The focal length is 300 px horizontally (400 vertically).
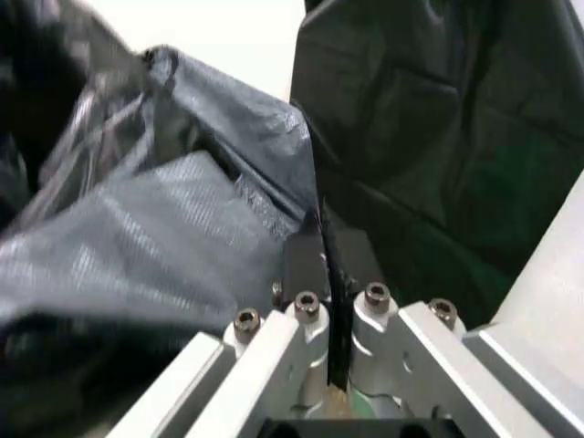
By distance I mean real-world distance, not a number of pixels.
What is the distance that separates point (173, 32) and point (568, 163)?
21.40 inches

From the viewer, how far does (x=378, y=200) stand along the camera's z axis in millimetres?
373

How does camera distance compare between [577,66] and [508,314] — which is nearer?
[577,66]

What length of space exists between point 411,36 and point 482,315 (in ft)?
0.809

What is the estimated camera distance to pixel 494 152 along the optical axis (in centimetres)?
28.7

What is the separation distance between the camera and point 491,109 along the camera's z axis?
27.8 cm

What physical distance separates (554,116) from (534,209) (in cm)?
6.6

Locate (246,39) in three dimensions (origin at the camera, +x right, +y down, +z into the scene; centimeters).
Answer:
(-5.9, -19.9, 43.1)

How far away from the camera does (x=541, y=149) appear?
26.5 centimetres

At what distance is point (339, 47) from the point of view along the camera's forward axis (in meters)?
0.341

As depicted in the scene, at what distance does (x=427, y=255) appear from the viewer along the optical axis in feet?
1.170

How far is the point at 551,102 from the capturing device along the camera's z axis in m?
0.252

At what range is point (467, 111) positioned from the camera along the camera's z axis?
0.952ft

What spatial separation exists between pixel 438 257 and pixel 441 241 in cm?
1.7

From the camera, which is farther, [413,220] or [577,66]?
[413,220]

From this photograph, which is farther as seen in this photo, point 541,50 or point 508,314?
point 508,314

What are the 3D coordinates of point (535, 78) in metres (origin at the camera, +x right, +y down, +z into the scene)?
(0.217, -0.094, 0.254)
